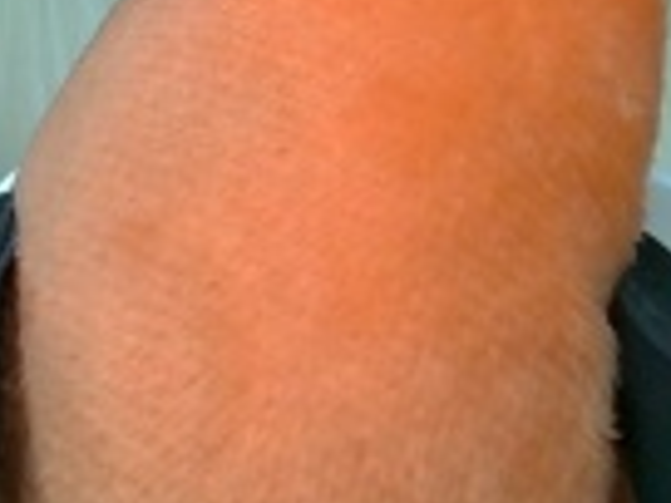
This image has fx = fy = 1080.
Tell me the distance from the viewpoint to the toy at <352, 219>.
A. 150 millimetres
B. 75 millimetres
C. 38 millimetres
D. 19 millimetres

B

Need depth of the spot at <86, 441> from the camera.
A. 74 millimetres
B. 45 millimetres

A

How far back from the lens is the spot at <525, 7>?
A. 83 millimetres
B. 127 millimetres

A

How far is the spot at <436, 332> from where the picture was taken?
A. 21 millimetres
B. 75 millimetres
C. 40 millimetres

B

